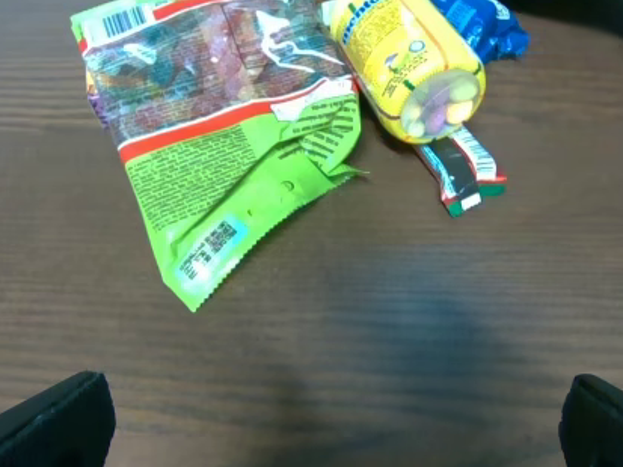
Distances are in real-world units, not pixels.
* **Distance (pixel 454,119, pixel 52,155):** 235mm
* **pixel 169,193 camera range:** 240mm
* **far object pixel 561,92 vs pixel 454,119:** pixel 561,92
* **depth of pixel 144,207:** 240mm
* **pixel 442,234 distance from viewpoint:** 251mm
* **pixel 551,76 depth (from camera):** 323mm
